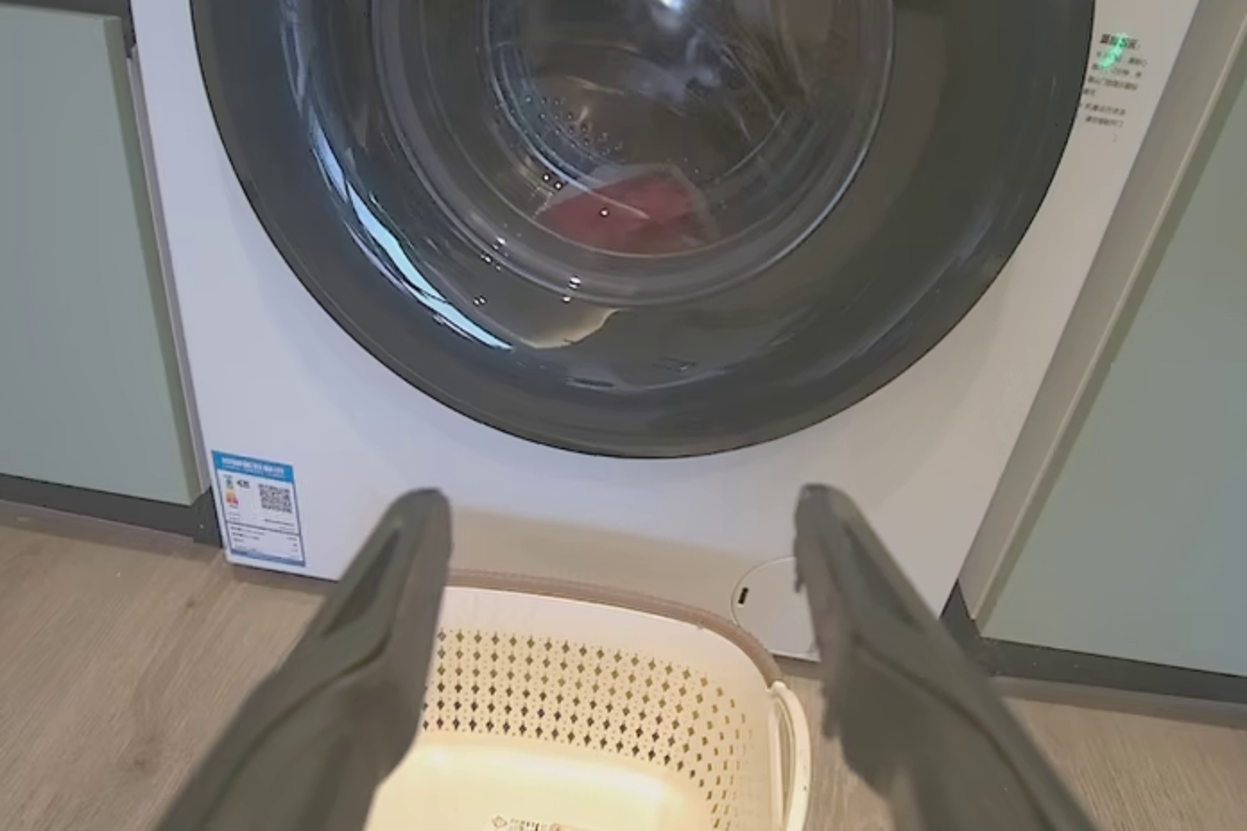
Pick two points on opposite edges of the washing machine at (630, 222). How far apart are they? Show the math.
Actual size ≈ 61.7 cm
Edges: (162, 222), (1108, 222)
Size in pixels = 1108 − 162 = 946 px
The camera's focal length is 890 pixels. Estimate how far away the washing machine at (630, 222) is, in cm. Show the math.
Depth = focal length × actual size / size in pixels = 890 × 61.7 / 946 = 58.0 cm
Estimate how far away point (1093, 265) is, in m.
0.554
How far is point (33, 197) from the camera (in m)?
0.614
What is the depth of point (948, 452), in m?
0.632
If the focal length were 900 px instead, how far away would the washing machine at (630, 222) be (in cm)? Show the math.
Depth = focal length × actual size / size in pixels = 900 × 61.7 / 946 = 58.7 cm
